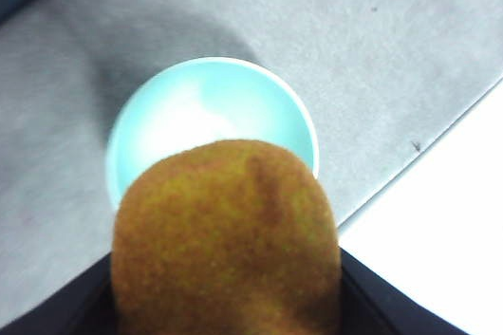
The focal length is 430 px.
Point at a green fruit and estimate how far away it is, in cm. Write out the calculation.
Pixel: (226, 268)
Endpoints: (112, 259), (339, 259)
Size in pixels = 339 - 112 = 227 px
Actual size ≈ 5.1 cm
Distance from the camera = focal length * actual size / size in pixels = 430 * 5.1 / 227 = 9.7 cm
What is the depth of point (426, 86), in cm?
33.1
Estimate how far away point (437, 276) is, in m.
0.338
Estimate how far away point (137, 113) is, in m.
0.254
